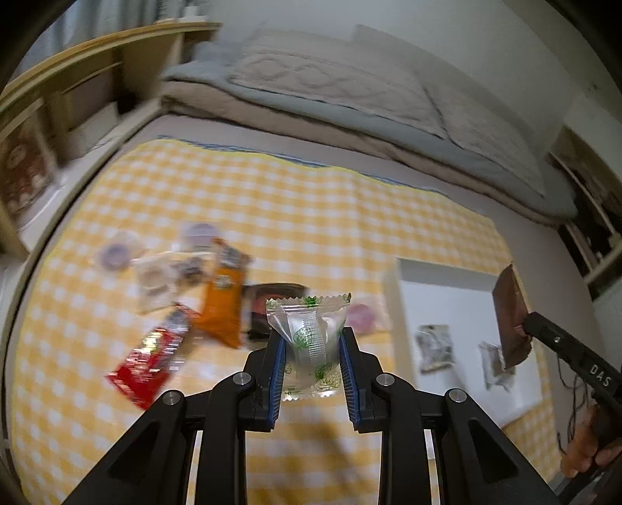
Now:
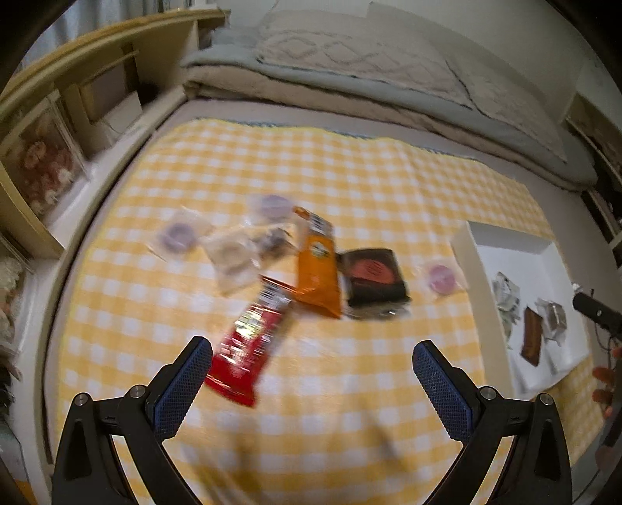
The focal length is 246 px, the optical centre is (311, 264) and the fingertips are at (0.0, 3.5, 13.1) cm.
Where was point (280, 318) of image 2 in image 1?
[180, 341]
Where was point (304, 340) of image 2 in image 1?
[203, 363]
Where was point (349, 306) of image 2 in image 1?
[247, 338]
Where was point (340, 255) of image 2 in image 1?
[247, 288]
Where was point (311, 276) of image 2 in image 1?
[209, 306]
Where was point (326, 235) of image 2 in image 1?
[237, 267]
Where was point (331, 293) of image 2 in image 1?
[229, 324]
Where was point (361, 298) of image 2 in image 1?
[257, 332]
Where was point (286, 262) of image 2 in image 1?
[199, 289]
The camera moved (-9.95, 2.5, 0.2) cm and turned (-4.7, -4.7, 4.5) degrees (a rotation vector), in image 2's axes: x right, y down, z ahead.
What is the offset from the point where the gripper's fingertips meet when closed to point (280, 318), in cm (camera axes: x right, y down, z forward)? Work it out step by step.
In image 1: (180, 341)
Lens distortion: too large to triangulate
Estimated depth ≈ 28.1 cm
Right of the camera = (x − centre x) × depth / focal length = (280 − 311) × 28.1 / 246 = -3.5 cm
Down from the camera = (y − centre y) × depth / focal length = (318 − 264) × 28.1 / 246 = 6.2 cm
From the fingertips = (right, down, depth) − fingertips = (-3.5, 6.2, 28.1) − (0.0, 3.5, 13.1) = (-3.5, 2.7, 15.0) cm
If I closed now, would that point be between the fingertips? no
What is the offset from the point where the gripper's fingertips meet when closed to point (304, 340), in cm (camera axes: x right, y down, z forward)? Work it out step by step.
In image 1: (203, 363)
Lens distortion: too large to triangulate
Estimated depth ≈ 30.4 cm
Right of the camera ≈ -0.9 cm
Down from the camera ≈ 9.6 cm
From the fingertips = (right, down, depth) − fingertips = (-0.9, 9.6, 30.4) − (0.0, 3.5, 13.1) = (-0.9, 6.1, 17.3) cm
If I closed now, would that point be between the fingertips? no
